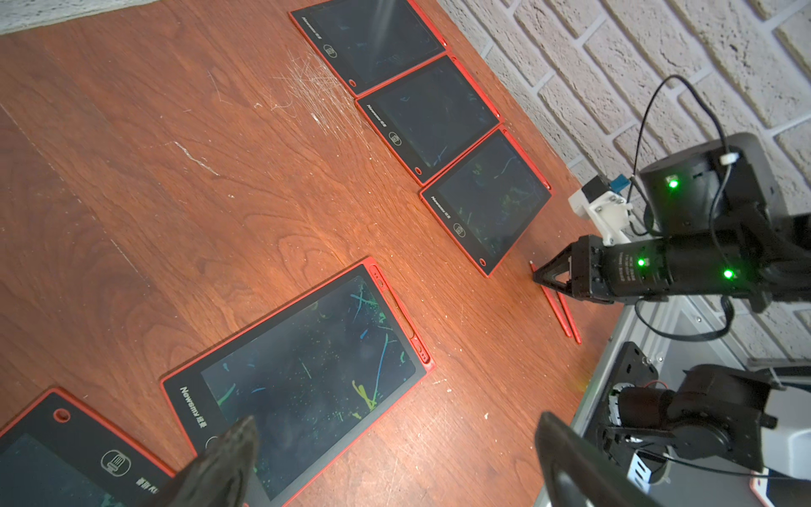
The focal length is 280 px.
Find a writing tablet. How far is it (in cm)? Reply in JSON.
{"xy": [429, 113], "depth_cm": 42.4}
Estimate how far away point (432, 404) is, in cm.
31.5
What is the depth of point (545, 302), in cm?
40.9
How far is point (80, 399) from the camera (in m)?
0.221
